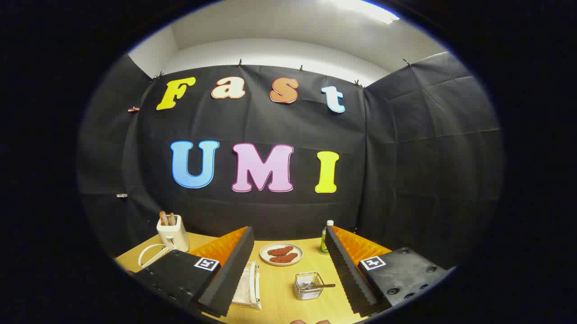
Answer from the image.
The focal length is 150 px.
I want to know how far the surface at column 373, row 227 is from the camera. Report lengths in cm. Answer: Around 88.5 cm
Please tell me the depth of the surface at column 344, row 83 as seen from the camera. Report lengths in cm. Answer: Around 101.0 cm
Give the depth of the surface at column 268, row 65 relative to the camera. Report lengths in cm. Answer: Around 86.1 cm
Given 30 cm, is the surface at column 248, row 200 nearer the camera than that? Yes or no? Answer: No
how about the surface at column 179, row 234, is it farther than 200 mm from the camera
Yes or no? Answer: Yes
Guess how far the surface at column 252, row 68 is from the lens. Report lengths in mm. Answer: Around 796 mm
